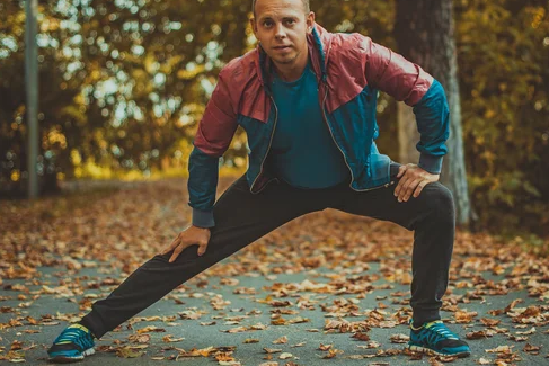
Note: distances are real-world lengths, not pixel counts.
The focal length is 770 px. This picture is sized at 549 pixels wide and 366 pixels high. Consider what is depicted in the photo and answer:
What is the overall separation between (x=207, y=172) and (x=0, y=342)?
1.86 meters

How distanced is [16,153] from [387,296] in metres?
12.5

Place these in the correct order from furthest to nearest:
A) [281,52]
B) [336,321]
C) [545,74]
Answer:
[545,74] > [336,321] > [281,52]

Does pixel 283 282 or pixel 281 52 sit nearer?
pixel 281 52

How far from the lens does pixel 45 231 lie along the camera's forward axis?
11.6 meters

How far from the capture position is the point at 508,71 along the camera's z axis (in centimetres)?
1091

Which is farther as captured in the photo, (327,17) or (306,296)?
(327,17)

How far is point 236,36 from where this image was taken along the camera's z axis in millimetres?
12591

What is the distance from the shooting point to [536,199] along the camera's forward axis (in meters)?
10.9

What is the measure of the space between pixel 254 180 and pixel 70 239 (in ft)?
23.1

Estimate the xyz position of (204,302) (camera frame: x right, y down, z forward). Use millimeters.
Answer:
(-592, 1012, 6599)

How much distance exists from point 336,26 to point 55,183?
8831 millimetres

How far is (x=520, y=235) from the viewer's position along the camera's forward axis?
1009 cm

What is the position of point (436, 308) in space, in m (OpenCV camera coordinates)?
(0.94, 0.73, 4.48)

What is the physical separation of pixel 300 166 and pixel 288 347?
1.19 m

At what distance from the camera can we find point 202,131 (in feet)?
14.4

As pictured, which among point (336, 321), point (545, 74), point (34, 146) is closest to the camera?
point (336, 321)

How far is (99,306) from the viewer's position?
456 centimetres

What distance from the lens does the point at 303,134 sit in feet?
14.0

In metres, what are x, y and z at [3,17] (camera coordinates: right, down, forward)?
(-4.13, -2.53, 11.93)

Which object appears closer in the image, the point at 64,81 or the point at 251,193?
the point at 251,193

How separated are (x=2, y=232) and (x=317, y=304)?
6.58 meters

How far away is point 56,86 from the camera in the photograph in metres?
17.2
